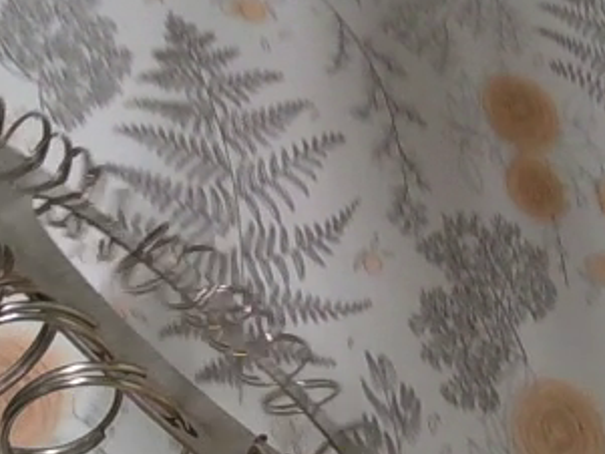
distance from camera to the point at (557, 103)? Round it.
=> 37 cm
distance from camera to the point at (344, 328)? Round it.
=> 28 cm
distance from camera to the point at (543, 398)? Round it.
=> 29 cm
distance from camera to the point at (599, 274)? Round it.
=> 33 cm
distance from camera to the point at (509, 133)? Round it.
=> 35 cm
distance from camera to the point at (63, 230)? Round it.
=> 27 cm
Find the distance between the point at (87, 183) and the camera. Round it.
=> 27 cm
